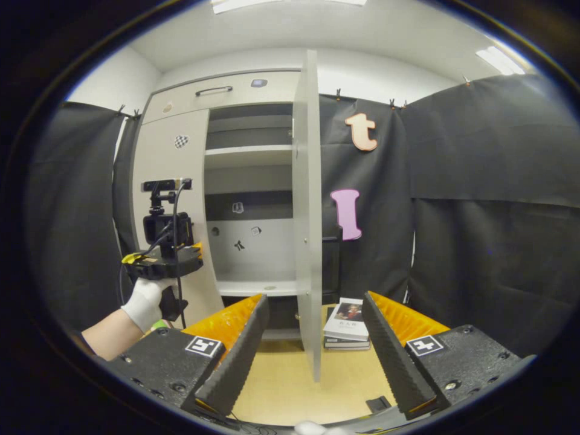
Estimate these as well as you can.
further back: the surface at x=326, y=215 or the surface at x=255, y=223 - The surface at x=326, y=215
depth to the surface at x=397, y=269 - 1109mm
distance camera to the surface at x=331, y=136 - 1012mm
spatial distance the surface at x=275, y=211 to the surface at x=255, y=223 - 103mm
